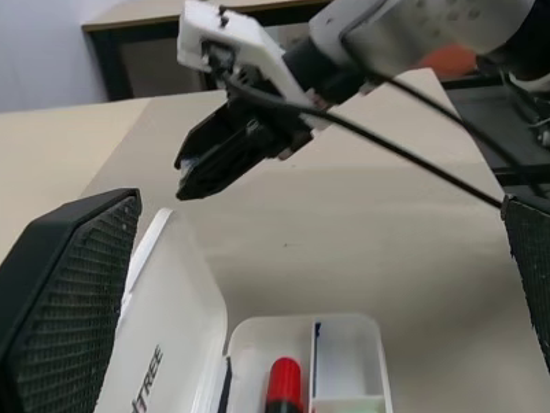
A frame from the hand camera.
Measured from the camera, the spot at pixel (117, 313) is 0.09 m away.
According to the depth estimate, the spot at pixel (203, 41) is 0.30 m from the camera.
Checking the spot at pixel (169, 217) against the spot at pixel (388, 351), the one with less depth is the spot at pixel (169, 217).
